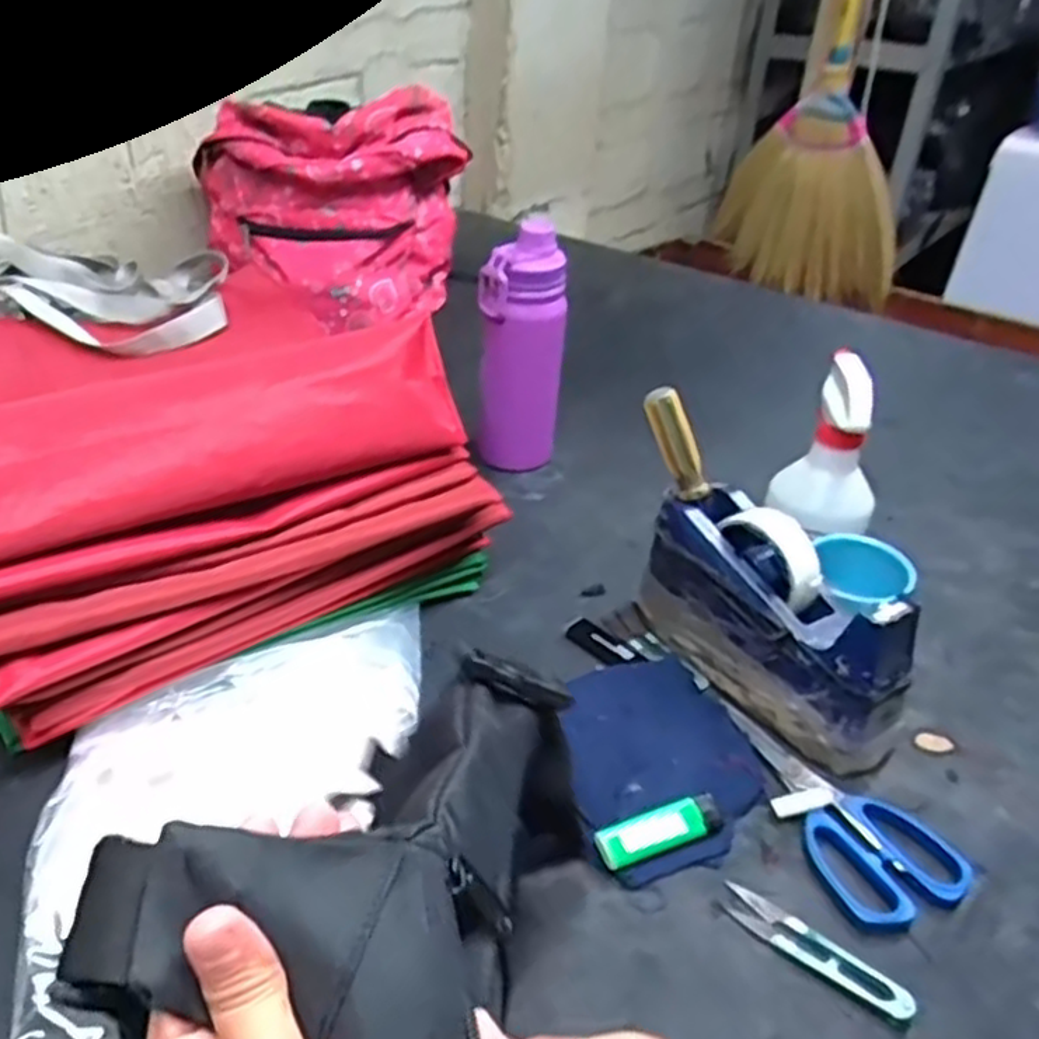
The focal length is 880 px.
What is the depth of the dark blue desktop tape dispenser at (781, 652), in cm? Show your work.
Opposite edges: (651, 545), (904, 709)
Real span parallel to the image plane ≈ 21.4 cm
Span in pixels = √((904 − 651)² + (709 − 545)²) = 302 px
Depth = focal length × real span ÷ span in pixels = 880 × 21.4 ÷ 302 = 62.4 cm
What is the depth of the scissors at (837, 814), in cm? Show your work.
Opposite edges: (717, 697), (972, 885)
Real span parallel to the image plane ≈ 20.2 cm
Span in pixels = √((972 − 717)² + (885 − 697)²) = 317 px
Depth = focal length × real span ÷ span in pixels = 880 × 20.2 ÷ 317 = 56.1 cm
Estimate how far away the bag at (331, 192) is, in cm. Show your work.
Opposite edges: (192, 161), (470, 161)
Real span parallel to the image plane ≈ 35.1 cm
Span in pixels = 470 − 192 = 278 px
Depth = focal length × real span ÷ span in pixels = 880 × 35.1 ÷ 278 = 111.1 cm
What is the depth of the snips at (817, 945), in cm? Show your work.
Opposite edges: (729, 892), (917, 1010)
Real span parallel to the image plane ≈ 12.2 cm
Span in pixels = √((917 − 729)² + (1010 − 892)²) = 222 px
Depth = focal length × real span ÷ span in pixels = 880 × 12.2 ÷ 222 = 48.4 cm
